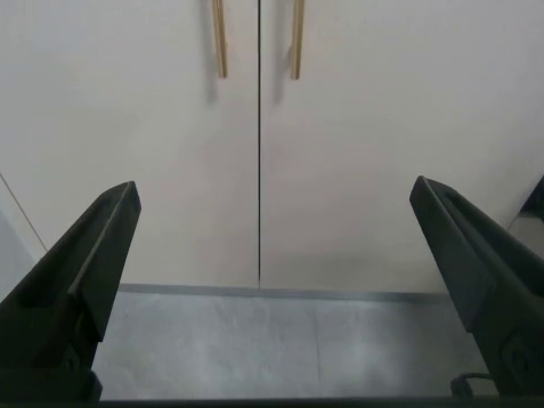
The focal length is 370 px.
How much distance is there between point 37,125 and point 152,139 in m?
0.152

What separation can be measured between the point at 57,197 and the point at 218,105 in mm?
303

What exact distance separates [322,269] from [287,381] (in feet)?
0.728

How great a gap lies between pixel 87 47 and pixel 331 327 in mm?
663

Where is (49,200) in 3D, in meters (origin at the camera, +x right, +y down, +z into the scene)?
(-0.349, -0.006, 0.558)

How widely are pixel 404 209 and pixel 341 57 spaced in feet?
0.885

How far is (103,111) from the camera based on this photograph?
463 mm

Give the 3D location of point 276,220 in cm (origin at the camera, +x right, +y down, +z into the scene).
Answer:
(0.5, 2.7, 60.4)

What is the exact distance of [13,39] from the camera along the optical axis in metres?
0.400

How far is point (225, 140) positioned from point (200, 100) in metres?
0.064

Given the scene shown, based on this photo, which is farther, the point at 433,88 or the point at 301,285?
the point at 301,285

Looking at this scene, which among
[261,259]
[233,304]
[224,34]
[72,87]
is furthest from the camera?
[233,304]

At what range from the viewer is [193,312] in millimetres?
789

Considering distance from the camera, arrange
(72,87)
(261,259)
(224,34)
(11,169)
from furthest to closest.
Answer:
(261,259) → (11,169) → (72,87) → (224,34)

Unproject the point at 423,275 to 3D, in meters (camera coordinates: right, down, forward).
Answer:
(0.279, 0.132, 0.703)

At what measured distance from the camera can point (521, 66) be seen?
17.26 inches

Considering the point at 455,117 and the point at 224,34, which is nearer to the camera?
the point at 224,34

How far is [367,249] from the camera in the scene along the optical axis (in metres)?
0.651

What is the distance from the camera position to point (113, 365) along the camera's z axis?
699 mm

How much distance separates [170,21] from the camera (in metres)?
0.393

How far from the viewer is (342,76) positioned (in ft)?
1.451

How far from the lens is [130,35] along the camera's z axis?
0.402 m

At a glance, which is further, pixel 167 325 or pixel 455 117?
pixel 167 325
